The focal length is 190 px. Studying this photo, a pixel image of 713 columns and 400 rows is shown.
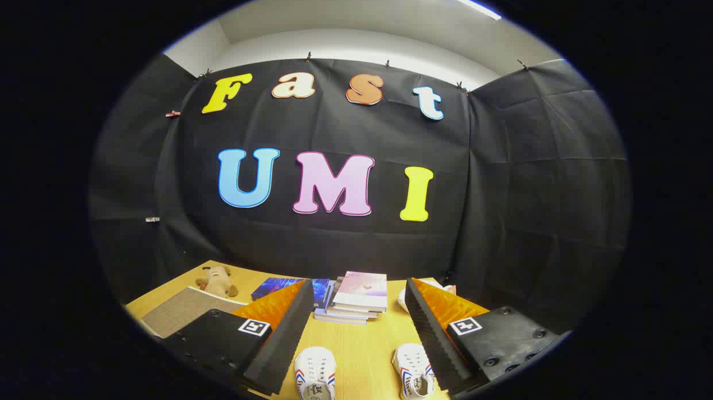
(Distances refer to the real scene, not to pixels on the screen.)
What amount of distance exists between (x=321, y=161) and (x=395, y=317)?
30.21 inches

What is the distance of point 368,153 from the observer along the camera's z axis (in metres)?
0.86

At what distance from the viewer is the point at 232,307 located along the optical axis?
0.964 ft

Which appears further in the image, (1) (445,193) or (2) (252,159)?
(1) (445,193)

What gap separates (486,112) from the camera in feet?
2.78

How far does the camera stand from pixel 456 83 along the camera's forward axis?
3.224 feet

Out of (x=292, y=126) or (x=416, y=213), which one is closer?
(x=292, y=126)

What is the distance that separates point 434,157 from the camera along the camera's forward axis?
0.91 m

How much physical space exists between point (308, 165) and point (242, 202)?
1.246 ft

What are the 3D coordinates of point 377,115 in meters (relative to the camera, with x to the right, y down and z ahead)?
(0.102, -0.491, 0.863)

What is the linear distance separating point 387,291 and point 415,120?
0.96m

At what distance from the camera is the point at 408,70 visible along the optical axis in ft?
3.04

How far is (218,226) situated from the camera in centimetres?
78.7

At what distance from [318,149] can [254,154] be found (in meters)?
0.32

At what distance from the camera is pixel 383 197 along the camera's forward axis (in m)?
0.88

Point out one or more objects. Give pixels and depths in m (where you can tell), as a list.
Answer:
- grey mat (184, 312)
- dark blue book (276, 285): 0.575 m
- yellow table (358, 347)
- brown plush toy (218, 281): 0.480 m

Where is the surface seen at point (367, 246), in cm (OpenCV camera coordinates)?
(5.2, 25.6, 86.7)
